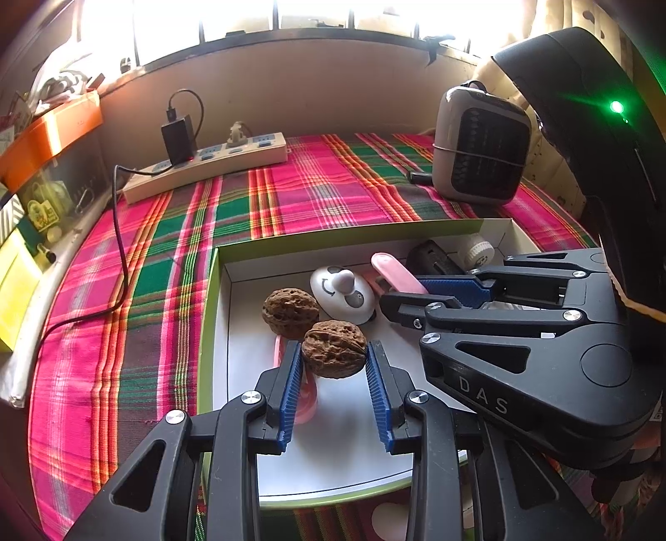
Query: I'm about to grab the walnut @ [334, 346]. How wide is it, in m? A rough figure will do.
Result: 0.03
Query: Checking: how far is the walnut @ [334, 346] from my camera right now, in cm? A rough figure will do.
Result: 11
